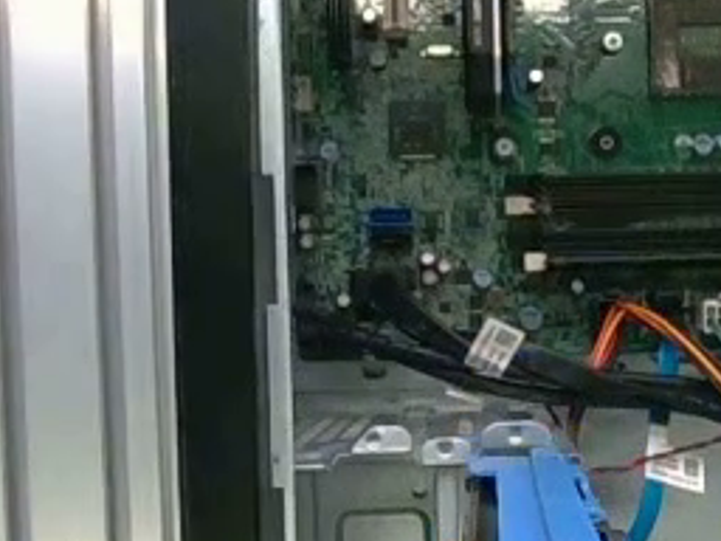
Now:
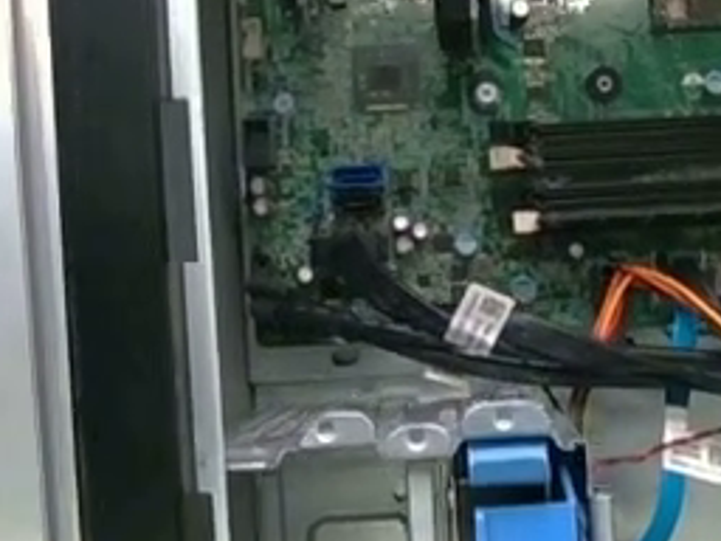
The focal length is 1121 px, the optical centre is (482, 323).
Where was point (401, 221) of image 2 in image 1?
[427, 256]
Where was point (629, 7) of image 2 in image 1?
[630, 76]
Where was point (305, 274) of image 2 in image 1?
[343, 300]
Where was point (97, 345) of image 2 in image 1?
[198, 369]
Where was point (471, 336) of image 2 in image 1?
[487, 362]
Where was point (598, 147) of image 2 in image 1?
[599, 198]
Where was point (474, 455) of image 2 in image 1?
[491, 464]
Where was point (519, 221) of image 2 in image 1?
[529, 260]
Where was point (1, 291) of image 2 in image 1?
[75, 304]
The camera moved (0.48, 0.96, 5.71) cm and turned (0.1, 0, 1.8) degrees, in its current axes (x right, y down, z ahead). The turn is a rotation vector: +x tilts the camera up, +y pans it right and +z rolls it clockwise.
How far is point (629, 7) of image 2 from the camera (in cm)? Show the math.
In image 1: (630, 76)
Lens distortion: small
Corrected for the turn = (630, 76) rotated by (-0.1, 0, -1.8) degrees = (622, 74)
Shift in y = 74 - 7 = 67 px
Pixels from centre = 74 - 323 = -249 px
Depth = (focal length · move down - pixels from centre · move ahead) / shift = (1121 · 0.96 - (-249) · 5.71) / 67 = (1076.16 - (-1421.79)) / 67 = 2497.95 / 67 = 37.3 cm
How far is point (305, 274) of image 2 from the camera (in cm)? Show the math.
In image 1: (343, 300)
Lens distortion: small
Corrected for the turn = (343, 300) rotated by (-0.1, 0, -1.8) degrees = (342, 306)
Shift in x = 342 - 305 = 37 px
Pixels from centre = 342 - 482 = -140 px
Depth = (focal length · move right - pixels from centre · move ahead) / shift = (1121 · 0.48 - (-140) · 5.71) / 37 = (538.08 - (-799.4)) / 37 = 1337.48 / 37 = 36.1 cm
